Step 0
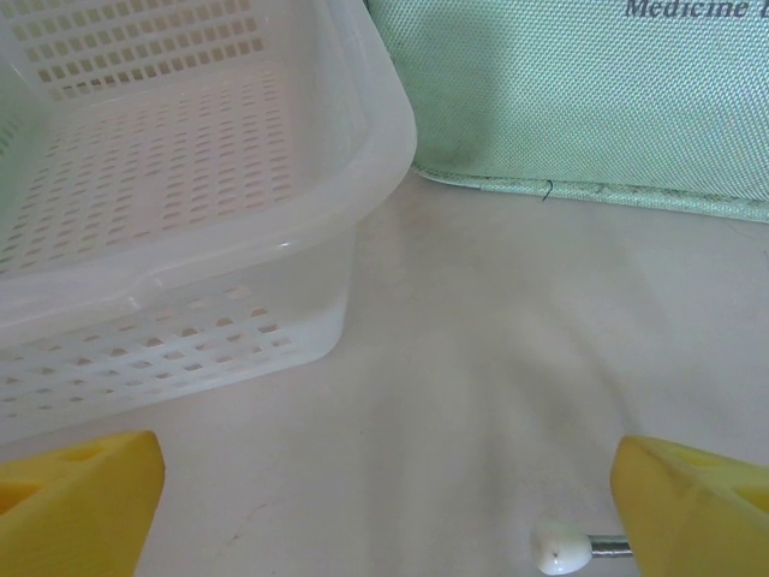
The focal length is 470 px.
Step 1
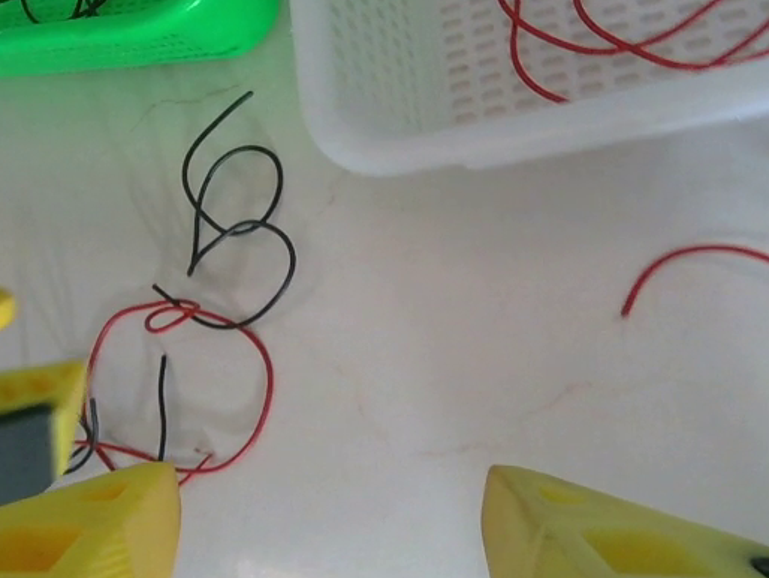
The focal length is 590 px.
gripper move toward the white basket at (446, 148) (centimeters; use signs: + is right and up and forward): [4.2, 1.9, 14.6]
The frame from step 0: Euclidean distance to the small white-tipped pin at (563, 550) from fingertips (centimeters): 6.4
